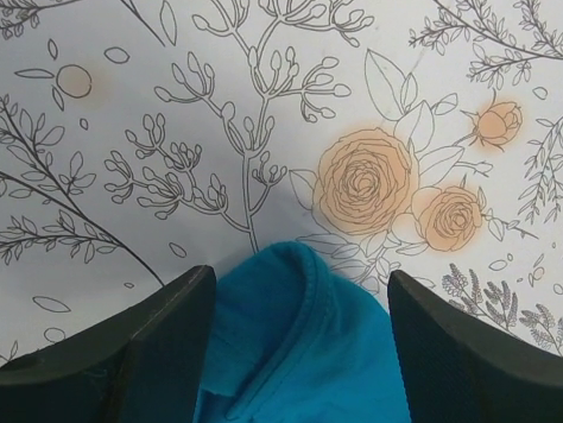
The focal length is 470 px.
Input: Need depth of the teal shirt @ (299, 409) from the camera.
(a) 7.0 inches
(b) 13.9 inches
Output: a
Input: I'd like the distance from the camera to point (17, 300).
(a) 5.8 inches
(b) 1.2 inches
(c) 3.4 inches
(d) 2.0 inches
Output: a
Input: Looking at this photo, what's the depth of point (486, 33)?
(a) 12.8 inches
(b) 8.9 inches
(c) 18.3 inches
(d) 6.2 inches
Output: d
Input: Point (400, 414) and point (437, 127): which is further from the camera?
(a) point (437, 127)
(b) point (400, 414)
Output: b
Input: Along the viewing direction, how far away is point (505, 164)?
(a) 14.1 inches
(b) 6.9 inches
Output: b
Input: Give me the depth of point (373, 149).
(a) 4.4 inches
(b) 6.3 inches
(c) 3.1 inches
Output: b
